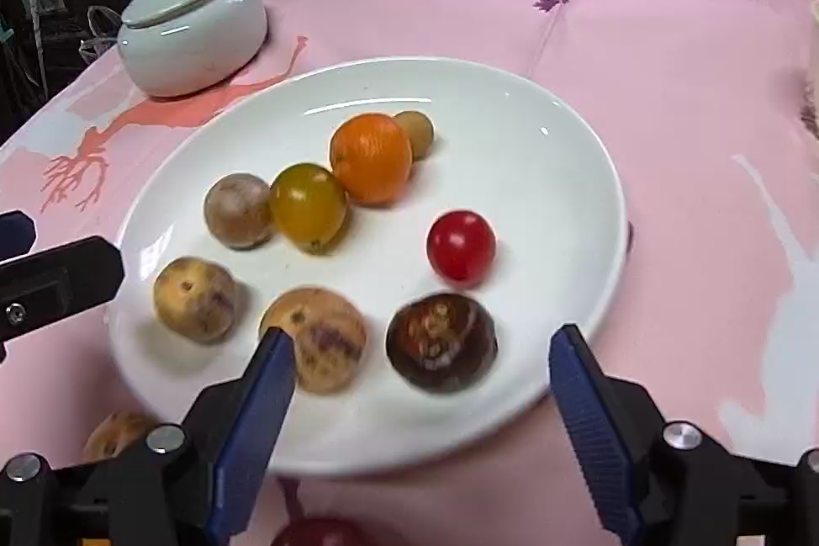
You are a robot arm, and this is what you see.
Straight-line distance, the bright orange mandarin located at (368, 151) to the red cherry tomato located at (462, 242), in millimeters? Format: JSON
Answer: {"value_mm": 69}
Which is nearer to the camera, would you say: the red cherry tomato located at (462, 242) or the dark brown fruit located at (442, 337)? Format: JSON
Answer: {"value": "dark brown fruit"}
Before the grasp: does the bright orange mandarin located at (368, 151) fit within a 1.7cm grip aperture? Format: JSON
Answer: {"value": false}
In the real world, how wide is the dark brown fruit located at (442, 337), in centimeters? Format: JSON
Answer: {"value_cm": 4.1}
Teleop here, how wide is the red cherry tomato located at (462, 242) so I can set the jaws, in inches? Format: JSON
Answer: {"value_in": 1.2}
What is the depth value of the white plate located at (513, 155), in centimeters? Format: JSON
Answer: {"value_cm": 27.7}
